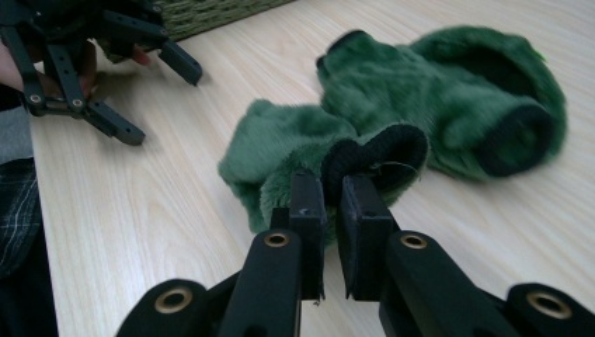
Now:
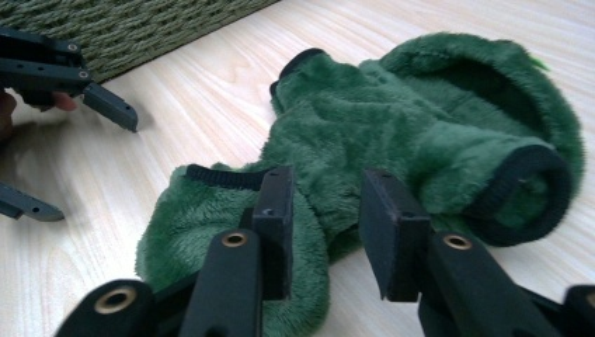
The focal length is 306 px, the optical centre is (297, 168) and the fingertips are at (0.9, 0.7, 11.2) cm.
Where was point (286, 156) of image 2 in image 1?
[339, 103]
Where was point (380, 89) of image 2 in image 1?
[412, 64]
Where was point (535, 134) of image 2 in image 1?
[532, 99]
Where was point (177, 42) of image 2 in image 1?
[232, 17]
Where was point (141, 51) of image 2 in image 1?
[201, 21]
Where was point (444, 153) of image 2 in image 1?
[466, 102]
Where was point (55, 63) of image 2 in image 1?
[143, 20]
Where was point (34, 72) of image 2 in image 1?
[129, 24]
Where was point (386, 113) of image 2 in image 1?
[420, 76]
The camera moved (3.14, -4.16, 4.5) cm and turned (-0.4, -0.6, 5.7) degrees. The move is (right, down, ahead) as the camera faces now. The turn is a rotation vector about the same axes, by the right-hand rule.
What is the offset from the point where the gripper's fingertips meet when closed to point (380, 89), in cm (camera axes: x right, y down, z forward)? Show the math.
In image 1: (412, 64)
Lens distortion: small
Without the rotation = (412, 64) rotated by (0.4, 0.6, -5.7) degrees = (405, 50)
Disparity in y = 50 - 89 = -39 px
Pixels from centre = 50 - 168 = -118 px
Depth = (focal length · move down - pixels from centre · move ahead) / disparity = (306 · (-4.16) - (-118) · 4.5) / (-39) = (-1272.96 - (-531)) / (-39) = -741.96 / (-39) = 19.0 cm
Right of the camera = (x - centre x) · depth / focal length = (380 - 297) · 19.0 / 306 = 5.2 cm
Down from the camera = (y - centre y) · depth / focal length = (89 - 168) · 19.0 / 306 = -4.9 cm
From the fingertips = (right, down, depth) - fingertips = (5.2, -4.9, 19.0) - (0.9, 0.7, 11.2) = (4.3, -5.6, 7.8) cm
Between the fingers? no
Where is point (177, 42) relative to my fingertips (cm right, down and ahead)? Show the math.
In image 1: (232, 17)
Lens distortion: small
Without the rotation = (232, 17) rotated by (0.4, 0.6, -5.7) degrees = (220, 22)
Disparity in x = 220 - 177 = 43 px
Pixels from centre = 220 - 297 = -77 px
Depth = (focal length · move right - pixels from centre · move ahead) / disparity = (306 · 3.14 - (-77) · 4.5) / 43 = (960.84 - (-346.5)) / 43 = 1307.34 / 43 = 30.4 cm
Right of the camera = (x - centre x) · depth / focal length = (177 - 297) · 30.4 / 306 = -11.9 cm
Down from the camera = (y - centre y) · depth / focal length = (42 - 168) · 30.4 / 306 = -12.5 cm
From the fingertips = (right, down, depth) - fingertips = (-11.9, -12.5, 30.4) - (0.9, 0.7, 11.2) = (-12.8, -13.2, 19.2) cm
Between the fingers? no
